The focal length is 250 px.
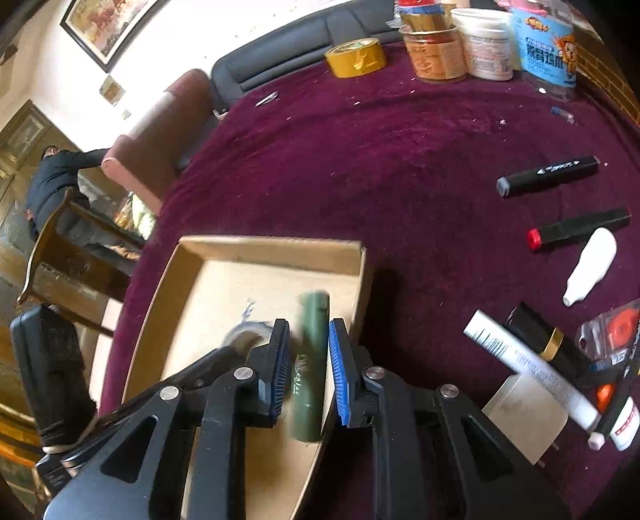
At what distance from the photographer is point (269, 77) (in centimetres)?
108.2

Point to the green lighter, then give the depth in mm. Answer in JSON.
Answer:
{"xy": [310, 368], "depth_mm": 111}

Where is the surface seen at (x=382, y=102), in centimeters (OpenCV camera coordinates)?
(9.7, -20.8, 26.1)

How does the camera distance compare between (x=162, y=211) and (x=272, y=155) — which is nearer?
(x=272, y=155)

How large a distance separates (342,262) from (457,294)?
8.0cm

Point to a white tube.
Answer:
(528, 368)

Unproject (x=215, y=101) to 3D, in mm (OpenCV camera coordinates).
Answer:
(-596, -1045, 1275)

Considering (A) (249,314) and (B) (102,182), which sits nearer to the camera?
(A) (249,314)

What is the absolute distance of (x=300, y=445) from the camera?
0.130 metres

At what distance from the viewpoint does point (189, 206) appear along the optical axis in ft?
1.125

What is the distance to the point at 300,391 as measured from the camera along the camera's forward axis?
0.352 feet

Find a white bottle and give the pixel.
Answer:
[592,264]

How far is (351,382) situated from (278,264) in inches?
5.34

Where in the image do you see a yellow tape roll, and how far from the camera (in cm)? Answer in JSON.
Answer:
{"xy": [356, 56], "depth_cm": 30.0}

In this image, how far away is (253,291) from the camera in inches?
8.10

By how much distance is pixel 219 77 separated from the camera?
44.19 inches

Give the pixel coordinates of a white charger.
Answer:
(524, 412)

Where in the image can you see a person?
(56, 176)

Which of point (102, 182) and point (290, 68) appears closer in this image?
point (290, 68)

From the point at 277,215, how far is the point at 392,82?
0.272 metres

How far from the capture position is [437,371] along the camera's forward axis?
0.396 feet

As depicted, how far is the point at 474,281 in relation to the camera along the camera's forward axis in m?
0.133

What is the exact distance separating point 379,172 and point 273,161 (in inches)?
5.78
